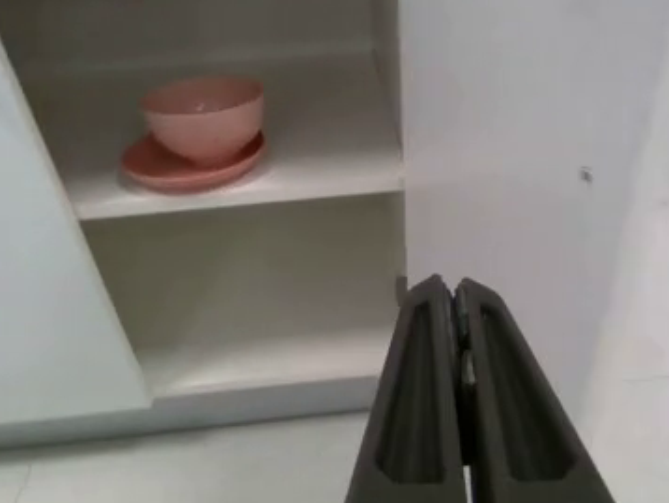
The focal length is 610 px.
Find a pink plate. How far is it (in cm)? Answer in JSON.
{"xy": [157, 167], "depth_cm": 72.2}
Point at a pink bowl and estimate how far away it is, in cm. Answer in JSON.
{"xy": [182, 116], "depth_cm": 67.2}
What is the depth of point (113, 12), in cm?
97.2
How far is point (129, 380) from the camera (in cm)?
82.5
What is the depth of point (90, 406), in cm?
84.3
